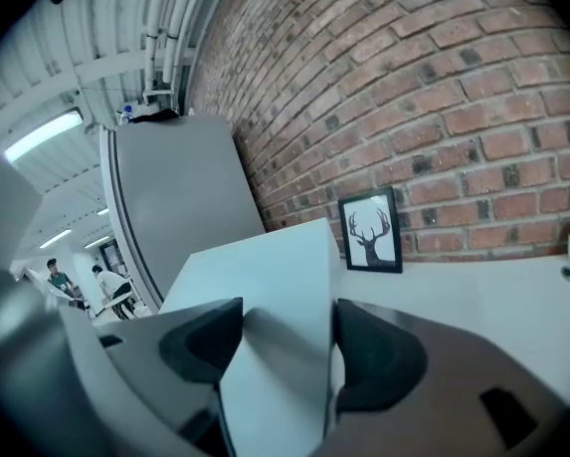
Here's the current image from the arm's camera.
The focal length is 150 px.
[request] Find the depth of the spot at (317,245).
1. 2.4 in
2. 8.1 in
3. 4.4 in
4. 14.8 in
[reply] 3
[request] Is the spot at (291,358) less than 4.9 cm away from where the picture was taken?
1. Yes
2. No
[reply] 2
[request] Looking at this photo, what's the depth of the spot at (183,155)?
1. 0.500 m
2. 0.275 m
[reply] 1
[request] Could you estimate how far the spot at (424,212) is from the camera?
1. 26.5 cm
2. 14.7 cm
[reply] 1
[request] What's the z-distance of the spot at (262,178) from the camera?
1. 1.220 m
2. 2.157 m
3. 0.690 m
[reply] 3
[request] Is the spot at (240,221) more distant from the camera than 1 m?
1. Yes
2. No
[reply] 2
